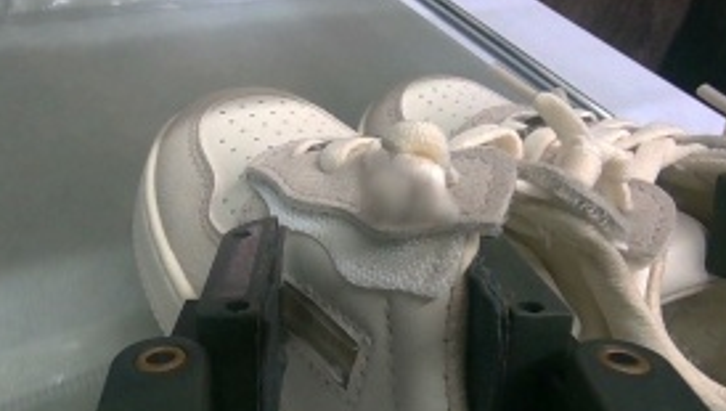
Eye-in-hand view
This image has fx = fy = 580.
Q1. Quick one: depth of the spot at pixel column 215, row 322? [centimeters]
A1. I'd say 7.3 centimeters.

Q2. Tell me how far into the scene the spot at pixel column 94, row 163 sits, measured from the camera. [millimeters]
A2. The camera is 220 millimeters from the spot at pixel column 94, row 163.

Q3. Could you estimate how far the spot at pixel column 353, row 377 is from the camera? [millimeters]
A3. The camera is 92 millimeters from the spot at pixel column 353, row 377.

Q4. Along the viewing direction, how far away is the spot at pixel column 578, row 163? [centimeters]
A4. That's 12.3 centimeters.

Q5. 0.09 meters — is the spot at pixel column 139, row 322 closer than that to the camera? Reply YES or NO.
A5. NO

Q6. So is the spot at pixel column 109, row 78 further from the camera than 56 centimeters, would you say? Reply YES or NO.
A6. NO

